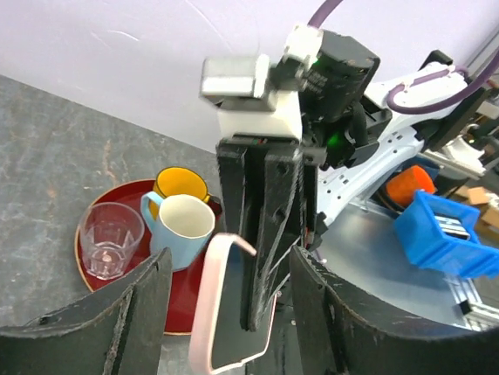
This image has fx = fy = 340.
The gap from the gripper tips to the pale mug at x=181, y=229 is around 33.7cm.
